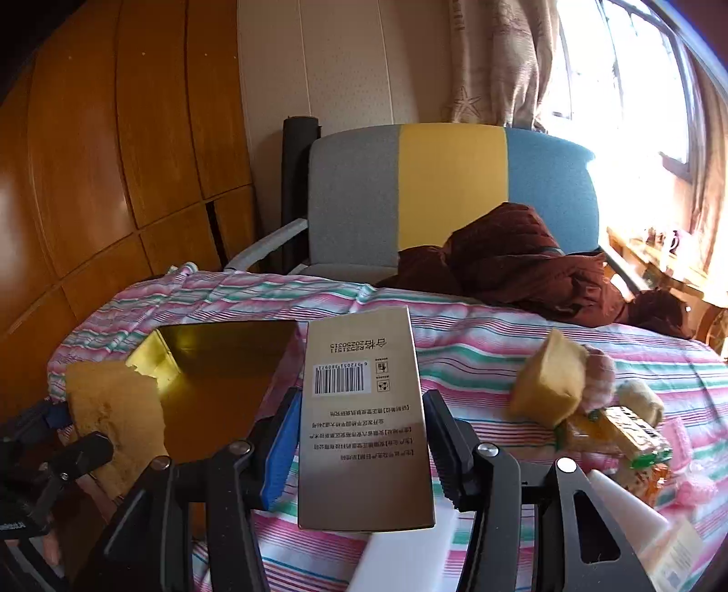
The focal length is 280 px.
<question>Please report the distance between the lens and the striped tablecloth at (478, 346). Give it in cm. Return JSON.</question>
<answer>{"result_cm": 35}</answer>
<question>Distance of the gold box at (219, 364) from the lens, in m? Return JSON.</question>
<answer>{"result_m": 0.36}</answer>
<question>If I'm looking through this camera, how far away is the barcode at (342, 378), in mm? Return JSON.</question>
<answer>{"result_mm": 113}</answer>
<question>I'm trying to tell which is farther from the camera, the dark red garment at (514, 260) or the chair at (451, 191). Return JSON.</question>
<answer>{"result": "chair"}</answer>
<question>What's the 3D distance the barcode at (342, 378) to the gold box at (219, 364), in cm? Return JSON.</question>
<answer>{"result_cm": 32}</answer>
